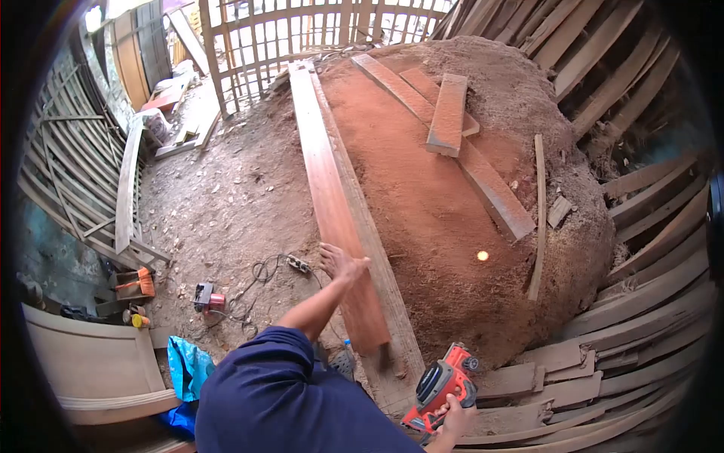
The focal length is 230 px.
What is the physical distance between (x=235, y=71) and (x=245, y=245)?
68.15 inches

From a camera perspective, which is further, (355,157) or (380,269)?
(355,157)

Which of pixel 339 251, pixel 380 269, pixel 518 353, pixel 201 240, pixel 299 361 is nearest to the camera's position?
pixel 299 361

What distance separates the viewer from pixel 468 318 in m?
0.94

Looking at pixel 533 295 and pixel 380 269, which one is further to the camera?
pixel 533 295

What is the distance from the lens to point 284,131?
184.6 cm

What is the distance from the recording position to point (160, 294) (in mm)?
1213

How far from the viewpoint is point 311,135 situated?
0.90m

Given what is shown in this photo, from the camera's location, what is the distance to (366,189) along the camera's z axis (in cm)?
103.7

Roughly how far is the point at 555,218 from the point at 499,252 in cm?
37.5

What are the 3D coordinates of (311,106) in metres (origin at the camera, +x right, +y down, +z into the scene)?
(-0.290, -0.592, 1.008)

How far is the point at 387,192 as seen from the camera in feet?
3.23

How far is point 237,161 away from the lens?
70.76 inches

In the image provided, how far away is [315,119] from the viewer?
945mm

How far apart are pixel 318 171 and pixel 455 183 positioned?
1.749 ft

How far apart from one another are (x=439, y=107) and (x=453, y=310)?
0.90 m

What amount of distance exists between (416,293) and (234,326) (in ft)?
4.05

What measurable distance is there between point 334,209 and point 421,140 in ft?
1.67

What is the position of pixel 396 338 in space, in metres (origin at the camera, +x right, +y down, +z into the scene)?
(0.079, 0.334, 0.634)

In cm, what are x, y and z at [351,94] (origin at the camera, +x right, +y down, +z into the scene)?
(-11.1, -76.8, 119.4)

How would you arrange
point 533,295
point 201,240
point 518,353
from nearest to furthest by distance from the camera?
point 533,295, point 518,353, point 201,240

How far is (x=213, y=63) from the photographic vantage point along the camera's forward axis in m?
1.40

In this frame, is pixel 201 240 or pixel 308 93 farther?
pixel 201 240
